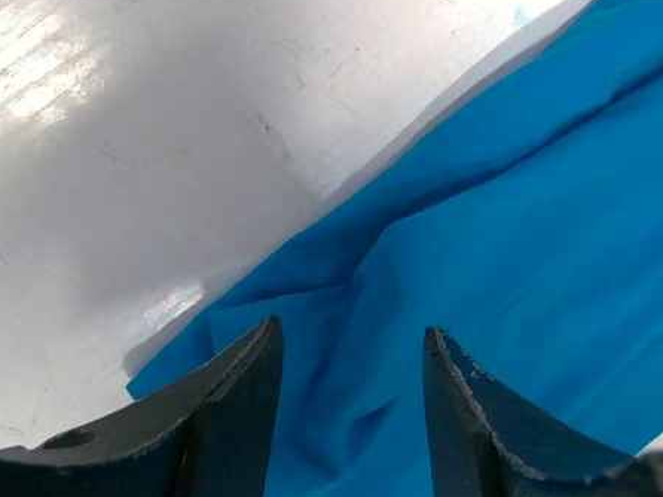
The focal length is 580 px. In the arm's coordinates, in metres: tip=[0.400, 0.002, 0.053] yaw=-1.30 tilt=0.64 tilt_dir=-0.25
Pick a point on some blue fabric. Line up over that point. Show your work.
Blue fabric: at (631, 213)
Going straight down, the gripper lands at: (319, 291)
Gap right in the picture ≈ 0.115 m
Gap up in the picture ≈ 0.016 m
Picture right, in the arm's axes = (cos(yaw), sin(yaw)) = (cos(-1.30), sin(-1.30)) = (0.267, -0.964)
Picture up, in the arm's axes = (-sin(yaw), cos(yaw)) = (0.964, 0.267)
Move = gap right · picture right + gap up · picture up = 0.115 · (0.267, -0.964) + 0.016 · (0.964, 0.267) = (0.046, -0.107) m
Target = tip + move = (0.400, 0.002) + (0.046, -0.107) = (0.446, -0.105) m
Length of the move = √(0.046² + (-0.107)²) = 0.116 m
Lined up to begin with (within 0.02 m)? 0.116 ≥ 0.02, so no
